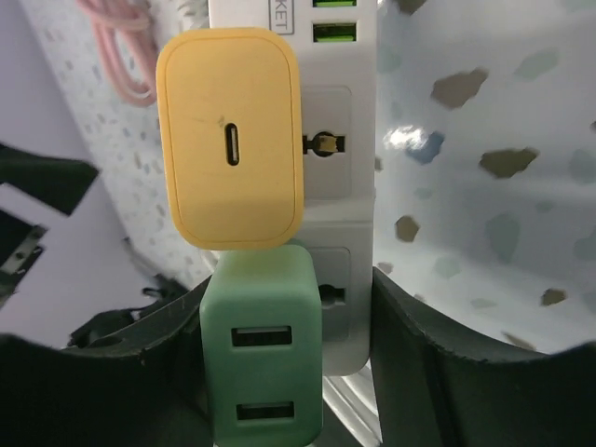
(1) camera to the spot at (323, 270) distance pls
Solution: Estimated at 11.0cm.
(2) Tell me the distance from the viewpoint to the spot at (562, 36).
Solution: Roughly 10.0cm from the viewpoint.
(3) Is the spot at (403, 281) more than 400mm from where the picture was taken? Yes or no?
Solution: no
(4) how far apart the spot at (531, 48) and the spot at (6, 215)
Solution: About 34.9cm, straight-line.
